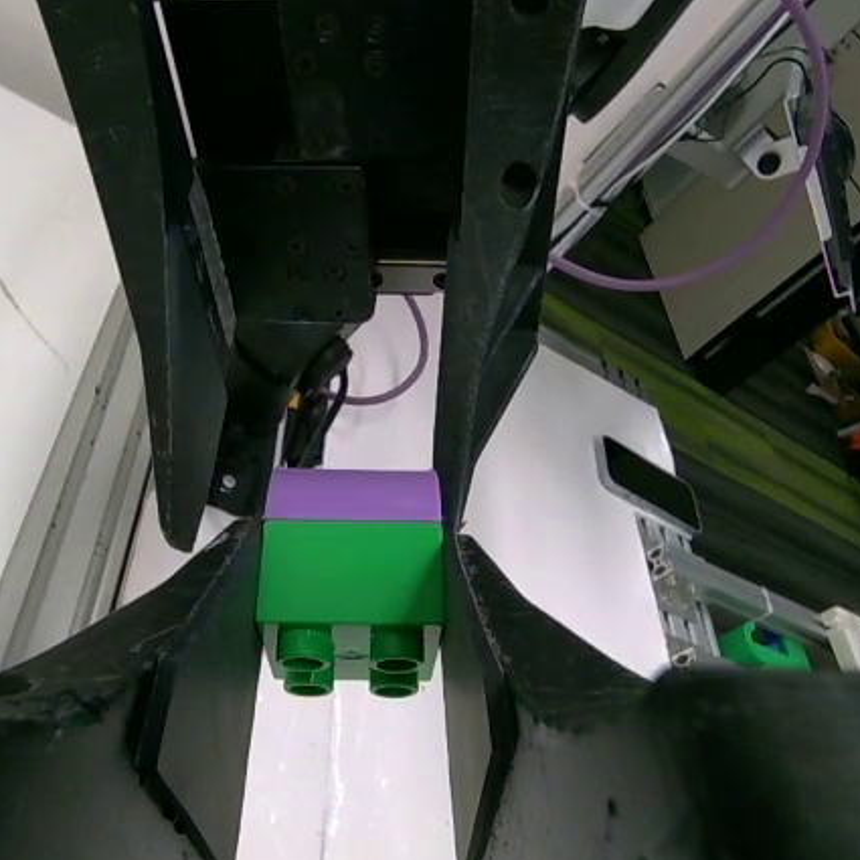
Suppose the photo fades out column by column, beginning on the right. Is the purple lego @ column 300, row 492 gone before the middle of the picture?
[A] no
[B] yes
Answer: [A]
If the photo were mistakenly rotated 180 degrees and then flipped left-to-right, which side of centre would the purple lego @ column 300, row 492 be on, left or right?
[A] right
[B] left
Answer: [B]
